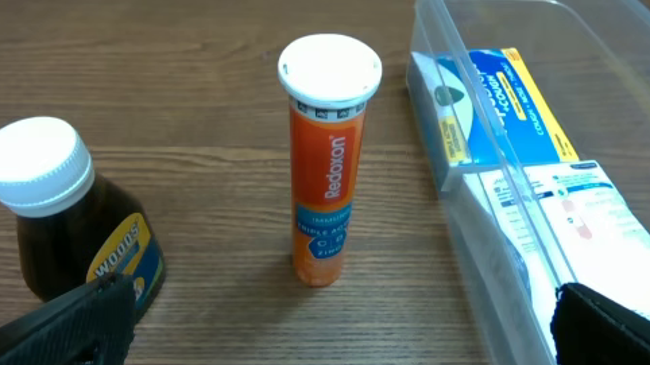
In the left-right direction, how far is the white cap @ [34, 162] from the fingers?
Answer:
left by 9.7 cm
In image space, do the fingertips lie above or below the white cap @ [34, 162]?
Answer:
below
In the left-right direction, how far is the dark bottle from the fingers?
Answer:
left by 9.3 cm
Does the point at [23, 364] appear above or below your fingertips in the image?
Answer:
below
